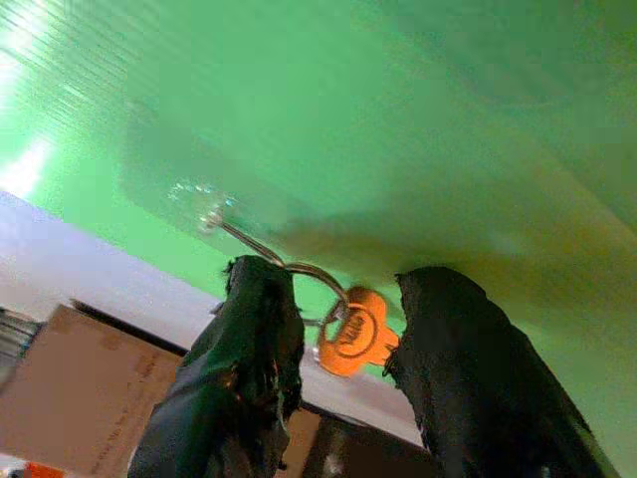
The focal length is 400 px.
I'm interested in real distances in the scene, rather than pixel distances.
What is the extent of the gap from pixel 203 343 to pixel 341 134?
44 millimetres

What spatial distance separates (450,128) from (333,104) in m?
0.018

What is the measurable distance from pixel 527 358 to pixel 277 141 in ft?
0.184

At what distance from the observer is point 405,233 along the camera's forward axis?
0.086 meters

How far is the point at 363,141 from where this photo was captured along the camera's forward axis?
0.220 ft

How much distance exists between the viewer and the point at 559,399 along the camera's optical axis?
6.4cm

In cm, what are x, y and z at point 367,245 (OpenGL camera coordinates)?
(1.1, -0.3, -9.4)

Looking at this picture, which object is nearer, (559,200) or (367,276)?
(559,200)

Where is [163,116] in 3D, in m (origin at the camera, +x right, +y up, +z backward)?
(-0.029, 0.022, -0.075)

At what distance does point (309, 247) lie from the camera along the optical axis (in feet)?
0.336

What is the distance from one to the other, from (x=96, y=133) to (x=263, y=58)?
48 millimetres

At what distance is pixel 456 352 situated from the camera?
0.068 metres

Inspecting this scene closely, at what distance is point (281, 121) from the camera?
0.068 metres

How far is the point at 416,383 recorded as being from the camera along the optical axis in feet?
0.254

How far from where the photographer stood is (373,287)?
0.366 ft

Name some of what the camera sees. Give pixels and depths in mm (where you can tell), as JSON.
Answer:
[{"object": "clear hook", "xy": [210, 212]}, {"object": "orange tag", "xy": [356, 333], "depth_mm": 106}]
